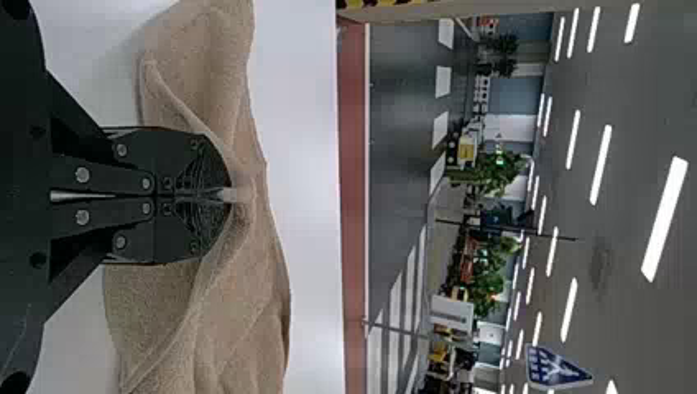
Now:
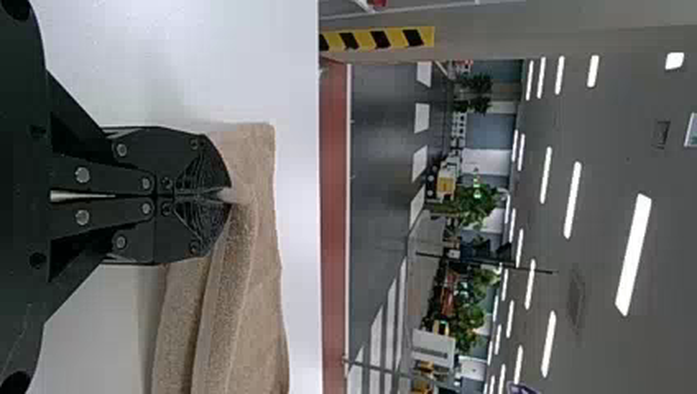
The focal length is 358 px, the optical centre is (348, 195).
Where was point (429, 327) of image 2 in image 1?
[448, 293]
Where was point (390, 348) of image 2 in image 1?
[409, 312]
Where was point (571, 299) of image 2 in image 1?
[594, 266]
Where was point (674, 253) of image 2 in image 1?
out of view
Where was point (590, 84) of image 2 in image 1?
[628, 39]
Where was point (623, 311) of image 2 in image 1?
[649, 277]
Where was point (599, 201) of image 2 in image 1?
[629, 165]
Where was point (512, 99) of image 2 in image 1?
[539, 60]
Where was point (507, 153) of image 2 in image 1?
[532, 118]
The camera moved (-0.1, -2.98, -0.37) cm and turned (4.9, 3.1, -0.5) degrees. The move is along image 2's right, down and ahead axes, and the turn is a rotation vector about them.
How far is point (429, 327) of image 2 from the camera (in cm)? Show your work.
Match in image 1: (448, 293)
Lens distortion: small
Without the rotation = (448, 293) rotated by (-4.9, -3.1, 0.5) degrees = (429, 326)
Shift in y = 326 - 327 = -1 px, too small to triangulate
Estimated depth ≈ 936.7 cm
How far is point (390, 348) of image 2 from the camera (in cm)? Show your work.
Match in image 1: (409, 312)
Lens distortion: small
Without the rotation = (409, 312) rotated by (-4.9, -3.1, 0.5) degrees = (390, 346)
Shift in y = 346 - 348 = -2 px, too small to triangulate
Estimated depth ≈ 590.6 cm
